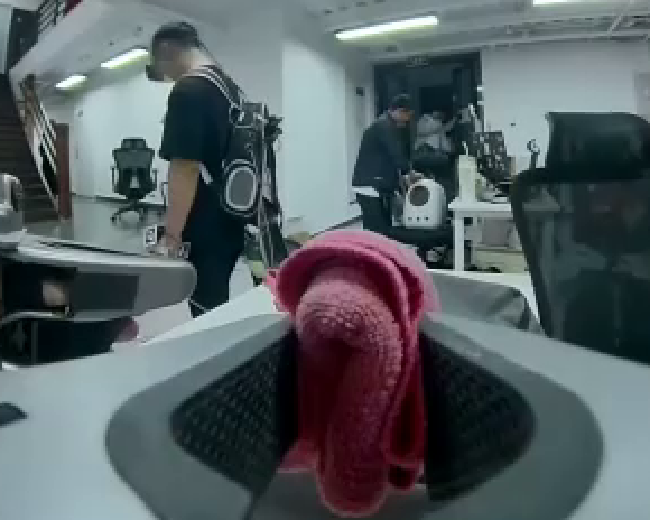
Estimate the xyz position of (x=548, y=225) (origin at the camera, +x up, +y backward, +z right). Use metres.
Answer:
(0.053, -0.693, 0.511)

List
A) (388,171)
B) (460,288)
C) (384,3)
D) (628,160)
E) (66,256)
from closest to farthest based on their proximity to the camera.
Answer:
(66,256) → (460,288) → (628,160) → (388,171) → (384,3)

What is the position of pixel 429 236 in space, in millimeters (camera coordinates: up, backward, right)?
(156, -2521, 785)

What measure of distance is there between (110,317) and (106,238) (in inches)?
167.75

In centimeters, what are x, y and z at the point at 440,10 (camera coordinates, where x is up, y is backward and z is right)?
(263.2, -283.1, 124.7)

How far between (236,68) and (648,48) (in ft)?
18.185

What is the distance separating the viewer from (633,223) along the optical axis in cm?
66.2

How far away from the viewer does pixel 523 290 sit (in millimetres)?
697

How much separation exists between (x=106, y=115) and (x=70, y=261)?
6337mm

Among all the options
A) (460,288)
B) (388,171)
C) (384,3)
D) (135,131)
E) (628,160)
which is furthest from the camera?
(135,131)

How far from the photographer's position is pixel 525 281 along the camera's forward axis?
0.738 metres

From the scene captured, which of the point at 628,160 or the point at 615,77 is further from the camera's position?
the point at 615,77

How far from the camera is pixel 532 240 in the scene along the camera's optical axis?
69.8 cm

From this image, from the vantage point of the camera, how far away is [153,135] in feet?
14.370

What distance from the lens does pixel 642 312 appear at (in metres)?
0.684

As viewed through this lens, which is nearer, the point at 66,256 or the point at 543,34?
the point at 66,256

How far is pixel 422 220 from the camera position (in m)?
2.532

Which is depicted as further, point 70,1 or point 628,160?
point 70,1

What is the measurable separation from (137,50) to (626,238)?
5088 mm

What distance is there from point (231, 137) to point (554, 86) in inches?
181.45

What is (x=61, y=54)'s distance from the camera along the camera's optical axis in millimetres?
3781

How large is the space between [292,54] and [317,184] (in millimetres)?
1590

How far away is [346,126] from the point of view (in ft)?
14.802
